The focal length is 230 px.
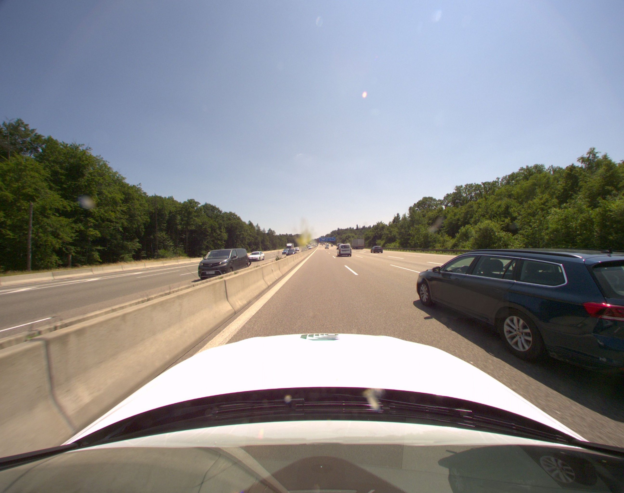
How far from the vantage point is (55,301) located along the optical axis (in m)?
9.96

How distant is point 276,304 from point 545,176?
205 feet

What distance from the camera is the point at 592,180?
29.3m

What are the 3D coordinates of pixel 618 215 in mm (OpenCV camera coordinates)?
(25145, -2413, 19417)

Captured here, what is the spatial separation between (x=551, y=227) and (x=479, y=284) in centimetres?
3001

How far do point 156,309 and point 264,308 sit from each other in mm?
2884

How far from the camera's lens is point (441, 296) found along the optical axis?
198 inches

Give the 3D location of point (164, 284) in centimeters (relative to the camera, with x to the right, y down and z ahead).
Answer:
(-880, 226, 1352)

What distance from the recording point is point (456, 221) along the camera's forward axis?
61.7 m

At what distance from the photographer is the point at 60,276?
23821mm

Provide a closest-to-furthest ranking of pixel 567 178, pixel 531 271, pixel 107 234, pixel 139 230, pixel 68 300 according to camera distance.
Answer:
pixel 531 271 < pixel 68 300 < pixel 567 178 < pixel 107 234 < pixel 139 230

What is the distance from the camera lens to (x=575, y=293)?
8.09 feet

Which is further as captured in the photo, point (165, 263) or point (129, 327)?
point (165, 263)

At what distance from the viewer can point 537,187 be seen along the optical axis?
1902 inches

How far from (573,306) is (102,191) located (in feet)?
227

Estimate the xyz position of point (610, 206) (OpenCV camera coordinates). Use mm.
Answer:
(24902, -3210, 19751)

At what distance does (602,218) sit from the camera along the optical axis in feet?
68.7

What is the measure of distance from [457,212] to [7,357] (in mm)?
74392

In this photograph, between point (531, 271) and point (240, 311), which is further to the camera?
point (240, 311)

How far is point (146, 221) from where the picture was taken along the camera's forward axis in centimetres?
6805

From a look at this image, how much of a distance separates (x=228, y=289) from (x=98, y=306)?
259 inches

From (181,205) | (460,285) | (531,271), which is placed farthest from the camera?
(181,205)

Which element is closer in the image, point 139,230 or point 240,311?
point 240,311
